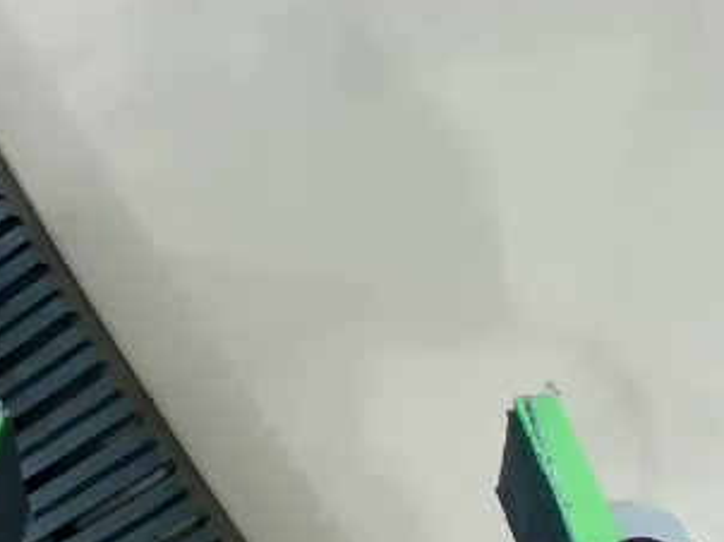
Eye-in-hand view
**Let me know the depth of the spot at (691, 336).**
about 246 mm

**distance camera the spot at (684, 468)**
about 245 mm

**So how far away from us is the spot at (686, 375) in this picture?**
about 246 mm

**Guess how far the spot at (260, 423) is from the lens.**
about 244 mm

